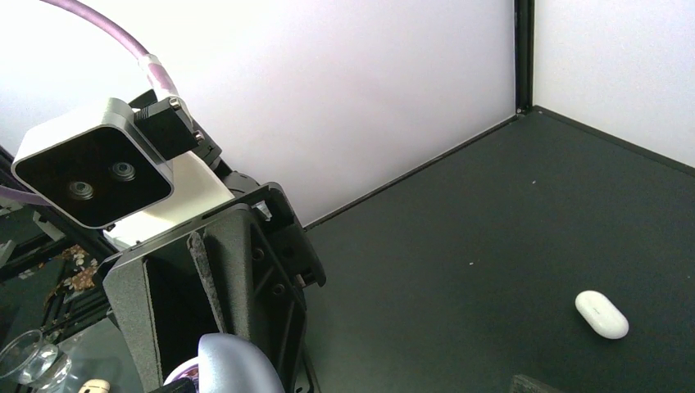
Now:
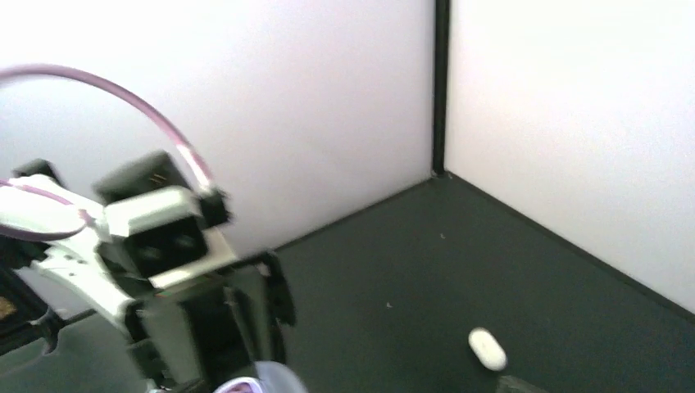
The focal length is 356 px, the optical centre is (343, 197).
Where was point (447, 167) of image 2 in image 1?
[535, 102]
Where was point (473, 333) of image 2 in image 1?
[581, 297]
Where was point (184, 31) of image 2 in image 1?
out of view
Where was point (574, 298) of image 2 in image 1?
out of view
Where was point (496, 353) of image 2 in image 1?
[613, 319]
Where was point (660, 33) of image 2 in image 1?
out of view
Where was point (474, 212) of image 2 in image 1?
[574, 151]
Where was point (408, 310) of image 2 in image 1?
[495, 269]
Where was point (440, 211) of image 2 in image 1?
[529, 154]
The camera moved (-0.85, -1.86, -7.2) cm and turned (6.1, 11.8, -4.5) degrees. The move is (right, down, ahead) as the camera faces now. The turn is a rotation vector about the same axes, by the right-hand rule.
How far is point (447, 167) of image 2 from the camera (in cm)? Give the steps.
Match in image 1: (535, 102)
Lens distortion: small
With the camera's turn undone = (535, 102) rotated by (-6.1, -11.8, 4.5) degrees = (451, 159)
Parallax in y = 159 − 167 = -8 px, too small to triangulate
Depth by eye ≈ 105.2 cm
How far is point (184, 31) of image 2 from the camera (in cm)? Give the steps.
Match in image 1: out of view, so can't triangulate
Depth by eye ≈ 61.3 cm
